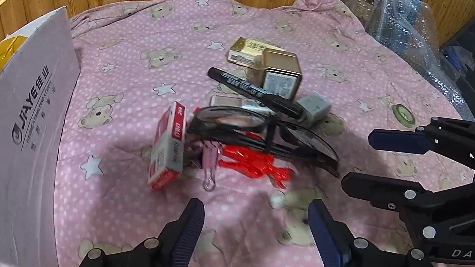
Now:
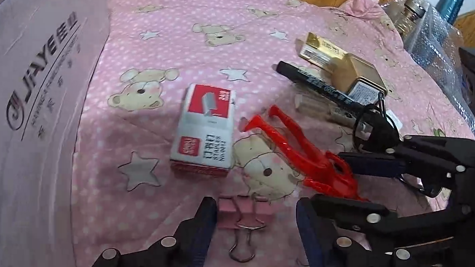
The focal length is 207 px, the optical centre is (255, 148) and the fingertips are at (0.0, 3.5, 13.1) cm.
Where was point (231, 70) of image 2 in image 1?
[163, 86]
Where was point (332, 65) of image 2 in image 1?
[257, 63]
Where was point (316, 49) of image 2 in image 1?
[239, 52]
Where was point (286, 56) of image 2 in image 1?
[215, 64]
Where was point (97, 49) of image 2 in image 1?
[70, 85]
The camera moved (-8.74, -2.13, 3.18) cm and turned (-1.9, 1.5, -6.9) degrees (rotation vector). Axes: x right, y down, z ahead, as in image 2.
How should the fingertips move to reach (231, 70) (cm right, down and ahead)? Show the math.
Same point in image 1: (163, 86)
Lens distortion: too large to triangulate
Estimated depth ~ 19.5 cm
Right of the camera ~ -2.4 cm
Down from the camera ~ -7.8 cm
Offset = (right, down, depth) - fingertips = (-2.4, -7.8, 19.5) - (0.0, 3.5, 13.1) = (-2.4, -11.3, 6.4) cm
Between the fingers? no
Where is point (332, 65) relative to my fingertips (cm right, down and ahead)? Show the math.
Same point in image 1: (257, 63)
Lens distortion: too large to triangulate
Estimated depth ~ 23.7 cm
Right of the camera ~ 9.8 cm
Down from the camera ~ -10.6 cm
Offset = (right, down, depth) - fingertips = (9.8, -10.6, 23.7) - (0.0, 3.5, 13.1) = (9.8, -14.1, 10.6) cm
Between the fingers? no
